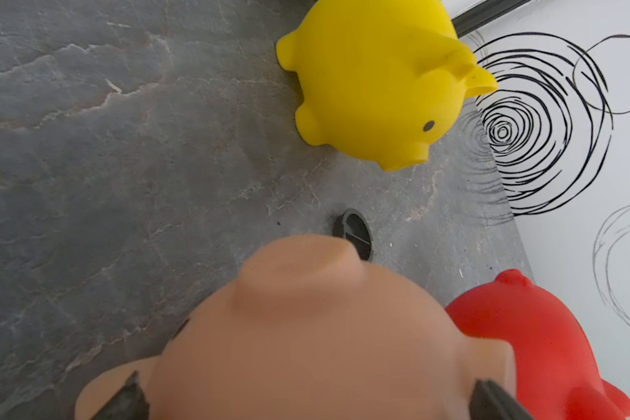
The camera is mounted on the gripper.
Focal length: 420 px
**If the photo were flipped upside down, which of the yellow piggy bank @ (375,53) or the red piggy bank @ (582,410) would end up nearer the bottom edge?**
the yellow piggy bank

**To give the yellow piggy bank @ (375,53) more sideways clearance from the red piggy bank @ (582,410), which way should the yellow piggy bank @ (375,53) be slid in the image, right or left?**
left

